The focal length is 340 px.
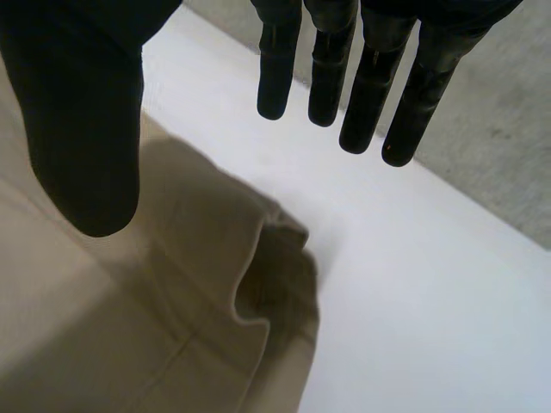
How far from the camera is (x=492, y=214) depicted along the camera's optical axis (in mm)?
570

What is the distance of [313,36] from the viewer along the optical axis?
0.60m

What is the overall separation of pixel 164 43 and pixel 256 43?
0.18 meters

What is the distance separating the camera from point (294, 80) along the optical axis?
628 millimetres

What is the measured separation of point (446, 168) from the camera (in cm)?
58.2

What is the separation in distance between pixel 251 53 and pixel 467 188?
0.46 m

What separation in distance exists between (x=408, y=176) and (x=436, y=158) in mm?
95

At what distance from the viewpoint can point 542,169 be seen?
523 mm

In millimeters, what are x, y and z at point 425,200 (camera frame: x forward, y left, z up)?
(496, -225, 4)

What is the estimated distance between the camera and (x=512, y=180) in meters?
0.55

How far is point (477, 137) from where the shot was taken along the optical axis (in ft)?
1.79

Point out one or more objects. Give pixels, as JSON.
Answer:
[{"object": "table", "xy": [413, 293]}, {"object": "tan cloth", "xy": [130, 327]}]

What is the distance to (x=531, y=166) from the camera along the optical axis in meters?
0.53

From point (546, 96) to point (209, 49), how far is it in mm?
532

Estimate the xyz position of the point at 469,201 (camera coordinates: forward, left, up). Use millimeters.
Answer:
(565, -331, 3)
